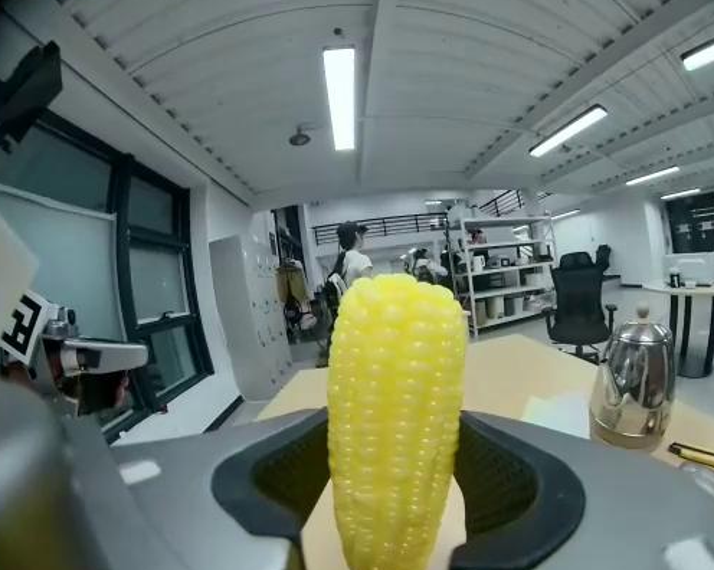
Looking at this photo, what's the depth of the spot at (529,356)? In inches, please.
22.1 in
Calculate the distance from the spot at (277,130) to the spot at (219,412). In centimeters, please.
291.2 cm
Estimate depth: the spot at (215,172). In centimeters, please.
234.4 cm
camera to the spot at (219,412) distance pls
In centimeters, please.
185.6 cm
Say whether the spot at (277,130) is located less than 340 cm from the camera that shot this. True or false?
true
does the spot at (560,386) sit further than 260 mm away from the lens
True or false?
true
